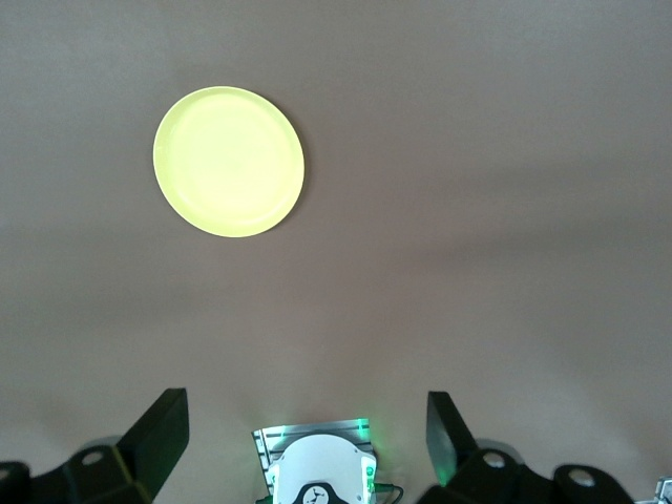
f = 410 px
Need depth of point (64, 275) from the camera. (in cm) Point (64, 275) lies at roughly 56.8 centimetres from the camera.
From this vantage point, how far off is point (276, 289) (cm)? The distance from the camera to point (276, 289) is 58.2 centimetres.
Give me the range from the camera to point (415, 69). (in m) Point (415, 69) is at a depth of 0.477 metres.
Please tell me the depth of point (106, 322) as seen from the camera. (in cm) The depth of point (106, 322) is 59.8 centimetres.
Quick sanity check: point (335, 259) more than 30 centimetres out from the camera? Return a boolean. true
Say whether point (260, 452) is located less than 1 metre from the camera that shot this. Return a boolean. true
